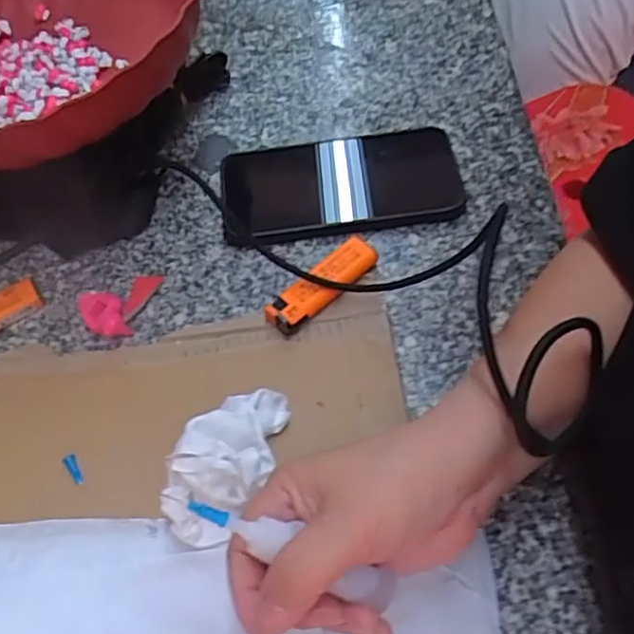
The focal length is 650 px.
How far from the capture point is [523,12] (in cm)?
99.1

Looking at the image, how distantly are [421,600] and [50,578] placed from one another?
18.5 cm

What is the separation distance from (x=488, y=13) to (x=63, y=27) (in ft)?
1.12

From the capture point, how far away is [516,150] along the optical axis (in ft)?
1.56

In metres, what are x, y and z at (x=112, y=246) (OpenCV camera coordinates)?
(-0.145, -0.050, 0.451)

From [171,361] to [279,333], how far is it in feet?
0.23

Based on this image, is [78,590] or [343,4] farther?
[343,4]

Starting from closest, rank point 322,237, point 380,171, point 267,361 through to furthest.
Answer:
point 267,361 → point 322,237 → point 380,171

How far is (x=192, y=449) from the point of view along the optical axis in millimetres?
323

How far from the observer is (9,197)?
1.428 feet

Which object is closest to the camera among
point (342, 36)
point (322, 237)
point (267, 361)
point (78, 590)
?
point (78, 590)

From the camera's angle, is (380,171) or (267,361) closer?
(267,361)

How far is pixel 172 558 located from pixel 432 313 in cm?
21.0

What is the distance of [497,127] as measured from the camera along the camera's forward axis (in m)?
0.49

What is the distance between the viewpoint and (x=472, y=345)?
0.40 meters

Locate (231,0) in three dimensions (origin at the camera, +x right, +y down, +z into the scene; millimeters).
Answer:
(-79, -287, 590)

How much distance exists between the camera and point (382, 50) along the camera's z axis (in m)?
0.54

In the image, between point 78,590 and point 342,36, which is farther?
point 342,36

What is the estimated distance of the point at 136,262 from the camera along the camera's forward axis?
0.44 m

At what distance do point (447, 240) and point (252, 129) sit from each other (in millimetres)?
177

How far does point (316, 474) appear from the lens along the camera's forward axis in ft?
0.90

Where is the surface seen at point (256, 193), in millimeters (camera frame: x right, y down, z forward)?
(-54, -110, 577)

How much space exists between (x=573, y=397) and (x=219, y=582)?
0.629 feet
